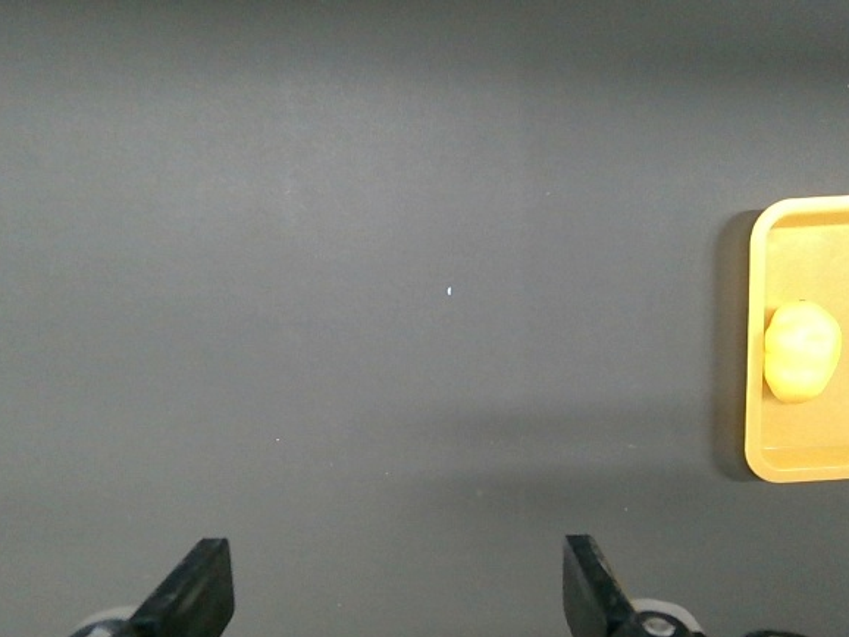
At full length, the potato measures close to 88 millimetres.
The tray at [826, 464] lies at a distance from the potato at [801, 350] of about 131 millimetres.
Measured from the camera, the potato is 484 millimetres away.
